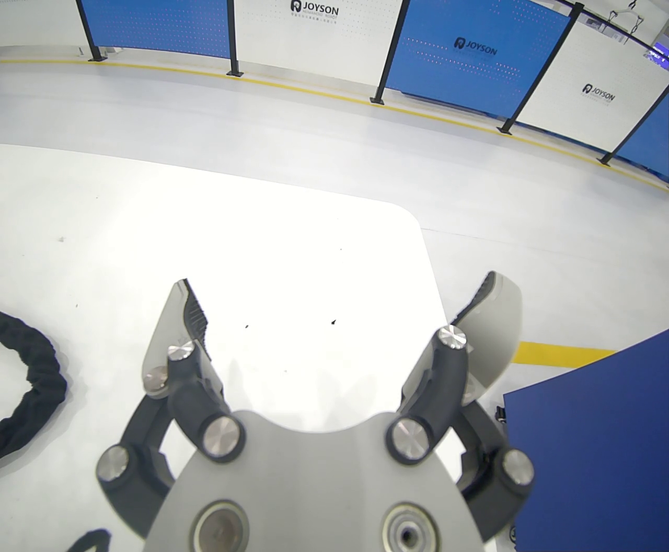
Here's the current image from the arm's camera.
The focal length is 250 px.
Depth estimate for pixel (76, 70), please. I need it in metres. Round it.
2.1m
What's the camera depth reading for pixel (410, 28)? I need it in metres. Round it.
2.0m
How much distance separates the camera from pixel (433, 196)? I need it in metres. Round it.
1.6m
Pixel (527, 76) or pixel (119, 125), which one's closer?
pixel (119, 125)
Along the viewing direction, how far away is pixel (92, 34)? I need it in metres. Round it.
2.1m
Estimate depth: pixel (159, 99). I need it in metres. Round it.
1.9m
